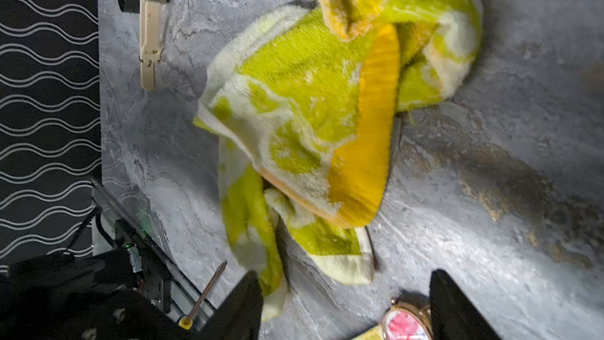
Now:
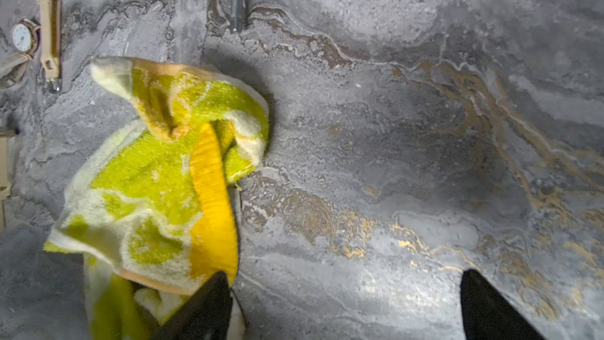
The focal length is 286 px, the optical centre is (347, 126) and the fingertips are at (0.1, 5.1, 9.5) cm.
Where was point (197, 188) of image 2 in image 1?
[361, 106]
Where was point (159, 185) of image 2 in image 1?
[310, 90]
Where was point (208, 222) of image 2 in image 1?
[357, 147]
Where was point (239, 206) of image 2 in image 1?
[397, 140]
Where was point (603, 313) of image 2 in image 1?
out of view
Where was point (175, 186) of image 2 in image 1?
[330, 96]
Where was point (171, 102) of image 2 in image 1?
out of view
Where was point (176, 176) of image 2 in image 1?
[332, 84]
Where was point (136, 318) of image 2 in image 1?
[264, 215]
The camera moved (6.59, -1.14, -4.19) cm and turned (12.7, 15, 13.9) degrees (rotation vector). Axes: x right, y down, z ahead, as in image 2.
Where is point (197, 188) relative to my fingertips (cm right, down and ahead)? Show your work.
In image 1: (361, 106)
Lens distortion: small
Corrected for the turn = (361, 106) rotated by (-12.7, -15, -13.9) degrees = (288, 176)
Shift in x = 288 - 197 = 91 px
Pixels from centre = 288 - 347 = -59 px
Depth = (focal length × move right - pixels from centre × move ahead) / shift = (286 × 6.59 - (-59) × (-4.19)) / 91 = (1884.74 - 247.21) / 91 = 1637.53 / 91 = 18.0 cm
Right of the camera ≈ -9.4 cm
Down from the camera ≈ 3.6 cm
From the fingertips = (right, down, depth) - fingertips = (-9.4, 3.6, 18.0) - (0.1, 5.1, 9.5) = (-9.5, -1.5, 8.5) cm
Would the fingertips close on that exact spot? no
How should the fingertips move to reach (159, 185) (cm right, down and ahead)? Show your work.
In image 1: (310, 90)
Lens distortion: small
Corrected for the turn = (310, 90) rotated by (-12.7, -15, -13.9) degrees = (229, 173)
Shift in x = 229 - 159 = 70 px
Pixels from centre = 229 - 347 = -118 px
Depth = (focal length × move right - pixels from centre × move ahead) / shift = (286 × 6.59 - (-118) × (-4.19)) / 70 = (1884.74 - 494.42) / 70 = 1390.32 / 70 = 19.9 cm
Right of the camera ≈ -13.0 cm
Down from the camera ≈ 3.9 cm
From the fingertips = (right, down, depth) - fingertips = (-13.0, 3.9, 19.9) - (0.1, 5.1, 9.5) = (-13.1, -1.2, 10.4) cm
Would the fingertips close on that exact spot? no
